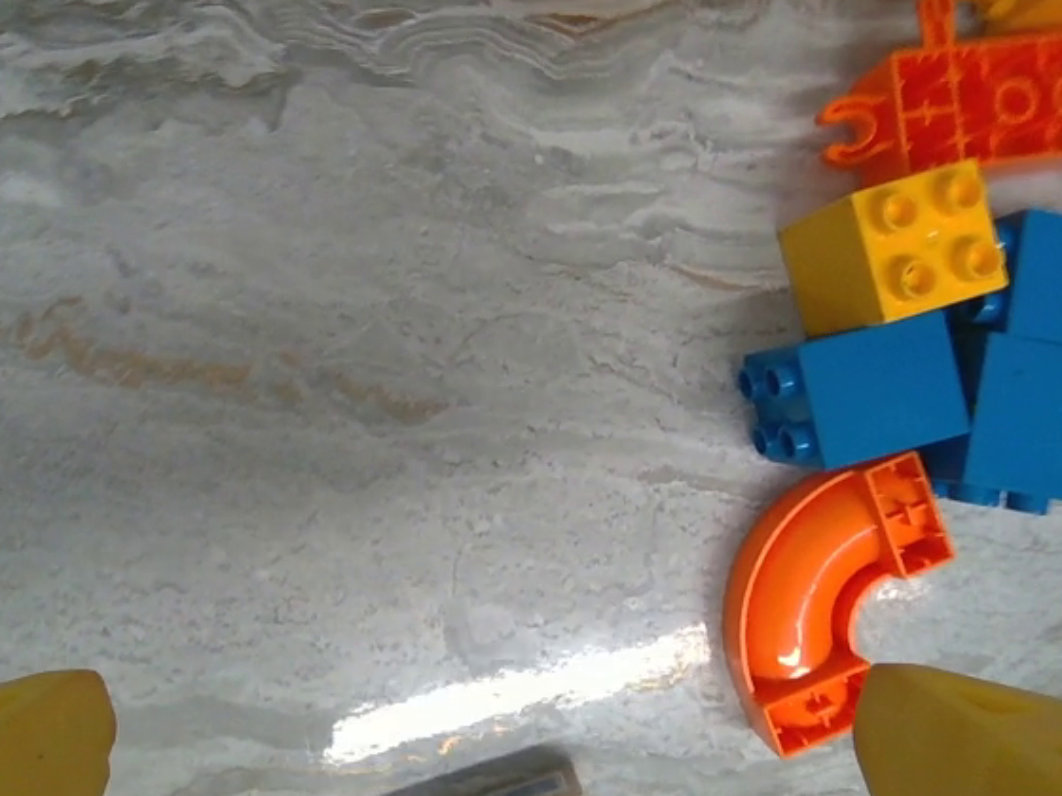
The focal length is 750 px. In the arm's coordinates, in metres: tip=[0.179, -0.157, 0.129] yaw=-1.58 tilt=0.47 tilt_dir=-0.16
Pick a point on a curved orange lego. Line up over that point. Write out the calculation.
Curved orange lego: pixel (823, 611)
Spot straight below the gripper: (449, 565)
Error right in the image ≈ 0.102 m
Error up in the image ≈ -0.013 m
Image right, in the arm's axes = (cos(yaw), sin(yaw)) = (cos(-1.58), sin(-1.58)) = (-0.009, -1.000)
Image up, in the arm's axes = (-sin(yaw), cos(yaw)) = (1.000, -0.009)
Move = error right * image right + error up * image up = 0.102 * (-0.009, -1.000) + (-0.013) * (1.000, -0.009) = (-0.014, -0.102) m
Target = tip + move = (0.179, -0.157) + (-0.014, -0.102) = (0.165, -0.259) m
Distance to move = sqrt((-0.014)^2 + (-0.102)^2) = 0.103 m
Lined up before moving (within 0.02 m)? 0.103 >= 0.02, so no
